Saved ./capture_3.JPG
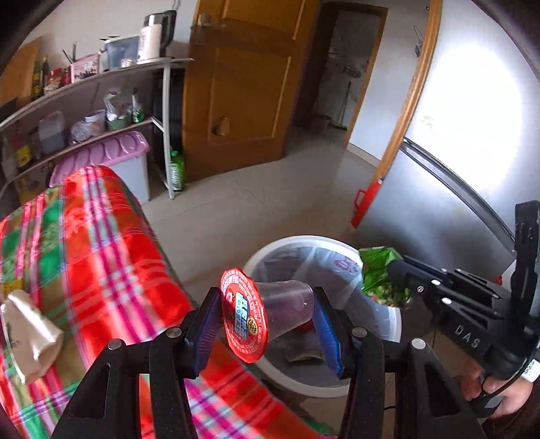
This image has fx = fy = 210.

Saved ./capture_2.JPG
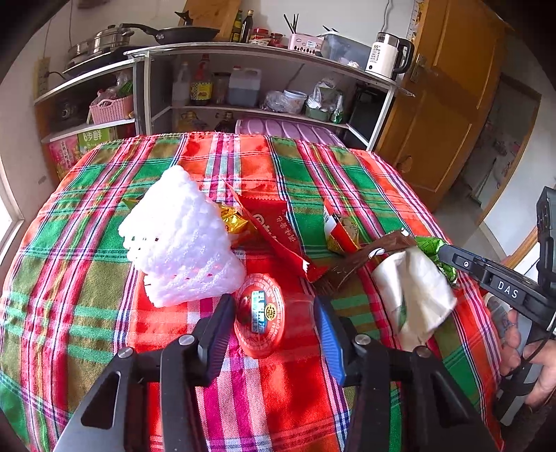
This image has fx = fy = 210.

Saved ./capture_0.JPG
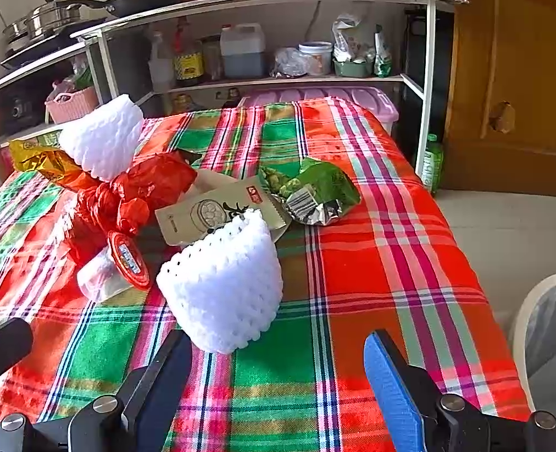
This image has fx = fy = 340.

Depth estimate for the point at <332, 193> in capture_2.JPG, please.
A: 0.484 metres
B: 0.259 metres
B

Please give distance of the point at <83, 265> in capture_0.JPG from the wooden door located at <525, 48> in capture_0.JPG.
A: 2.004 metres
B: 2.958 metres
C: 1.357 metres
C

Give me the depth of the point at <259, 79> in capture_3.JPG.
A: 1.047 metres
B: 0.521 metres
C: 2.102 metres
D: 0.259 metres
A

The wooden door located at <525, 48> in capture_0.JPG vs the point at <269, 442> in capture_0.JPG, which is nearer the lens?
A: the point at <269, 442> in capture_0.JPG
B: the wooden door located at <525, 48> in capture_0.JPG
A

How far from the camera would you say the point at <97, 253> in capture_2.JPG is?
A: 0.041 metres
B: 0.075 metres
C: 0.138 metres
C

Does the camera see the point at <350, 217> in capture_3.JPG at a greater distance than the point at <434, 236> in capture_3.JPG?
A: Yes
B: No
A

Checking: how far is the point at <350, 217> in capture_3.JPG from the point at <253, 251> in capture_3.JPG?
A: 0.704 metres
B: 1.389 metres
A

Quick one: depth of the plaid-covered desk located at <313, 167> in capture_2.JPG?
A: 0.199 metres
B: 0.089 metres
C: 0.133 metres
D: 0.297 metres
D

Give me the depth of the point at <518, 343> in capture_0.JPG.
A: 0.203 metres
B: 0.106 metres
A

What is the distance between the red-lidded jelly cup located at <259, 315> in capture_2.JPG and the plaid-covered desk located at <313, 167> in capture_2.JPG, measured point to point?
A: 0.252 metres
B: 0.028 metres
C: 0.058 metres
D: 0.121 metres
A

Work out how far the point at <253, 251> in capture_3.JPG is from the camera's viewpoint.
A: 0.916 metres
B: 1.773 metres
A

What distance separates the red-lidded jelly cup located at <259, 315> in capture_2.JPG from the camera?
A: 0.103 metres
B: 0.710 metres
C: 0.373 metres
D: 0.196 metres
A

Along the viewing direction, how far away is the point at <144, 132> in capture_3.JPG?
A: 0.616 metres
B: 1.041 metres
B

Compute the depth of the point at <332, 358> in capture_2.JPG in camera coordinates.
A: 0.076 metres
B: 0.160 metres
A

